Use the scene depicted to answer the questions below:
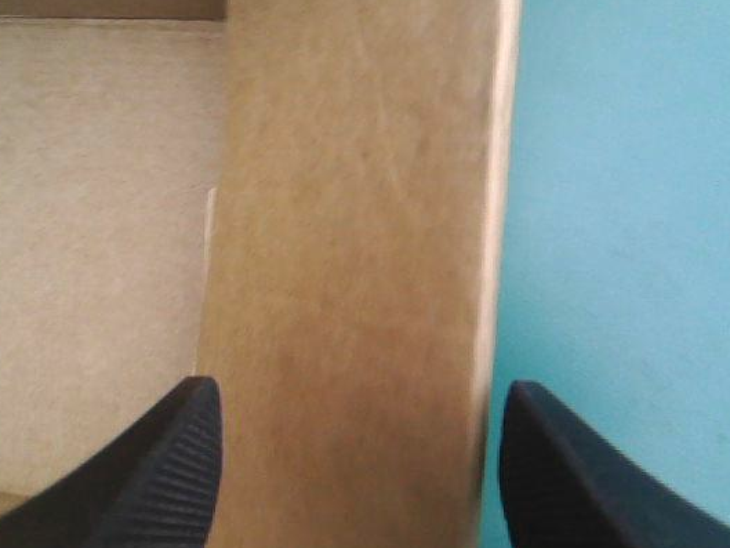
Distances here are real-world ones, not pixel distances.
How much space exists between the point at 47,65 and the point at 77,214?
2.15 inches

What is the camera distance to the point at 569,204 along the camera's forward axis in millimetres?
224

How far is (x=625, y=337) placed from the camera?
0.721 ft

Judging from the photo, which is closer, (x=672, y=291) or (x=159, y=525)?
(x=159, y=525)

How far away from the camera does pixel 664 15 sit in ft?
0.72

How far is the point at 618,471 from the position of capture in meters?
0.09

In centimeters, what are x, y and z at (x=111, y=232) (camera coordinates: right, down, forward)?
(-8.8, -1.4, 23.4)

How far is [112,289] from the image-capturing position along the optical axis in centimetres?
23.4

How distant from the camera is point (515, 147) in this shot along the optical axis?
0.746 feet

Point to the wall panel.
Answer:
(355, 225)

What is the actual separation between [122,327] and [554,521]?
0.573ft

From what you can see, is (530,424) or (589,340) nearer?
(530,424)

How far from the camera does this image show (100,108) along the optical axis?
0.774 ft

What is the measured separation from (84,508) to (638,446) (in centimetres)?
18.5

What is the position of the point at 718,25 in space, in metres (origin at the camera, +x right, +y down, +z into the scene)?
(0.112, -0.079, 0.217)

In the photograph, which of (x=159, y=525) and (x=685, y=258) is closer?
(x=159, y=525)

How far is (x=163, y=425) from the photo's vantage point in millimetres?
98

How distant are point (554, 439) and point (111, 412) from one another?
176mm
